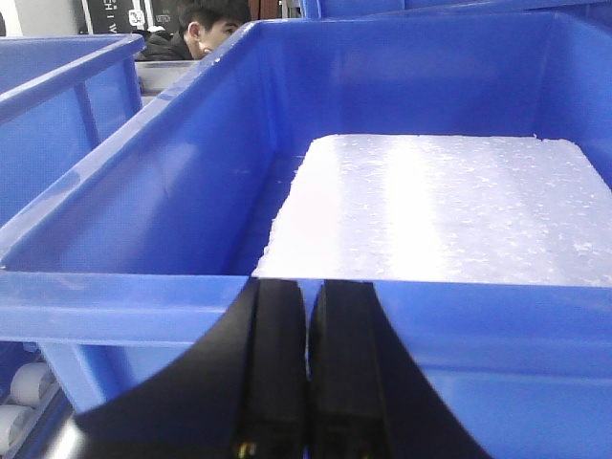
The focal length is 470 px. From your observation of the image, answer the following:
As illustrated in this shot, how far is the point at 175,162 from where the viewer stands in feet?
1.000

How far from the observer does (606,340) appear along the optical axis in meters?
0.108

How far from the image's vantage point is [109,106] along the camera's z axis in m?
0.496

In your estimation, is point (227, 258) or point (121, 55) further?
point (121, 55)

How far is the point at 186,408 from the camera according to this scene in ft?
0.223

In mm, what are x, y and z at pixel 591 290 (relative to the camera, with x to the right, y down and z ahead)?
(75, 21, 121)

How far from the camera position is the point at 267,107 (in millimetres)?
565

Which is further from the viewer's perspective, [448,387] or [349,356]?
[448,387]

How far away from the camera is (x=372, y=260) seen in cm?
28.8

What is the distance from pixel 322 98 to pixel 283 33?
0.289 feet

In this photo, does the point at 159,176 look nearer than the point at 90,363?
No

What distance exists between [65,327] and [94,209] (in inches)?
3.44

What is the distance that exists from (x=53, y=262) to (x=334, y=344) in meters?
0.143

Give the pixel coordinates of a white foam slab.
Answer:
[429,210]

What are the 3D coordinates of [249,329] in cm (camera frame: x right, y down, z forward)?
(-0.9, 2.3, 9.2)

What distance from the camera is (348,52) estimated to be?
1.807 ft

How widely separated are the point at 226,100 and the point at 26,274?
11.48 inches

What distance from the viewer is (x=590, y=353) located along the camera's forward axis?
0.358 feet
